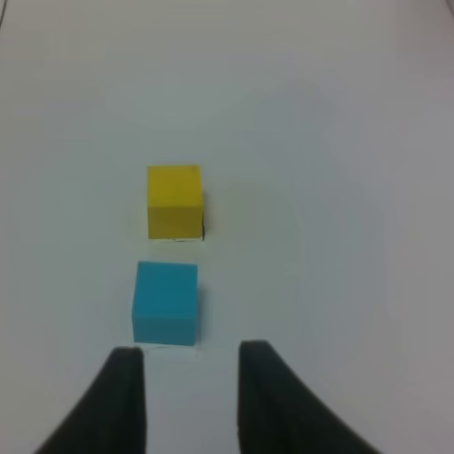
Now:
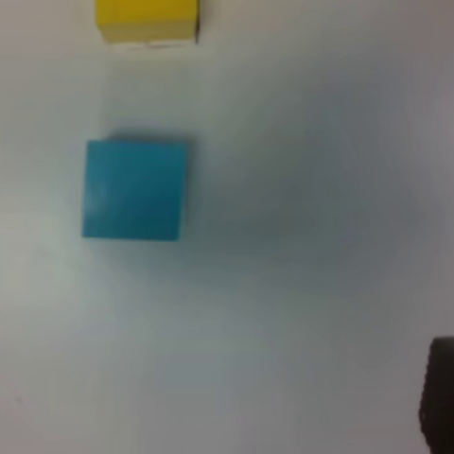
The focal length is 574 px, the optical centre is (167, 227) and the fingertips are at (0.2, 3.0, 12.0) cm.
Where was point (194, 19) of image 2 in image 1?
[201, 221]
